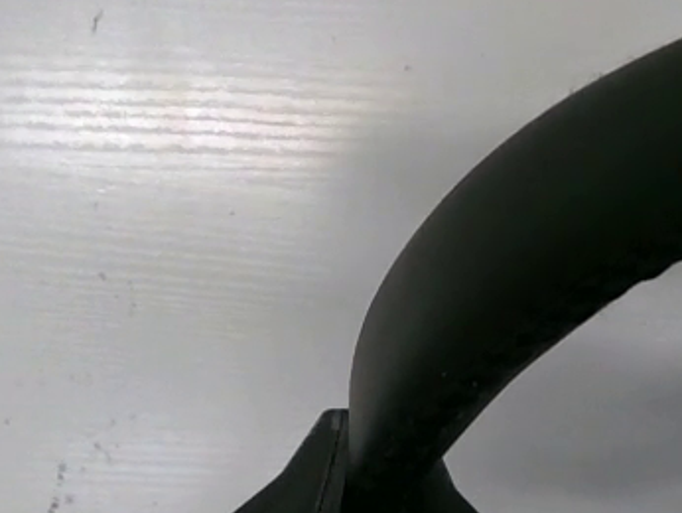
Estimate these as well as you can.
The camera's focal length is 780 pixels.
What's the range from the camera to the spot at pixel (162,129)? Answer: Around 13 inches.
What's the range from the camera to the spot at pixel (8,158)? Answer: Around 13 inches.
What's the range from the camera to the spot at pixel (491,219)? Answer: Around 3 inches.
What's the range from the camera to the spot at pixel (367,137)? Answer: Around 12 inches.
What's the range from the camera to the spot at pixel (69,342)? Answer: Around 13 inches.
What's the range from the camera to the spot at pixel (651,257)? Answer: Around 3 inches.
